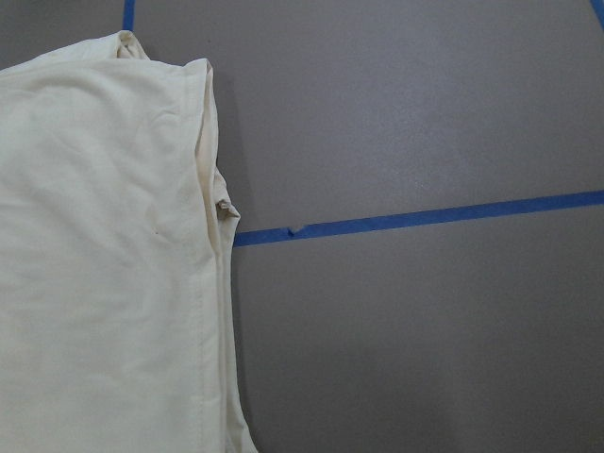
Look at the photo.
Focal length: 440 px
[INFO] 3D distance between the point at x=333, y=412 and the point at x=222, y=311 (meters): 0.094
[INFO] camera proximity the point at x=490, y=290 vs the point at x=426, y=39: point at x=490, y=290
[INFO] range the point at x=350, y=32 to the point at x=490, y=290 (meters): 0.236
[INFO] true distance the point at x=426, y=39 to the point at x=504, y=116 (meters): 0.093
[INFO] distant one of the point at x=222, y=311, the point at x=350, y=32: point at x=350, y=32
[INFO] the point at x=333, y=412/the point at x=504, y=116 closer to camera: point at x=333, y=412
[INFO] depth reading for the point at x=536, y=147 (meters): 0.313
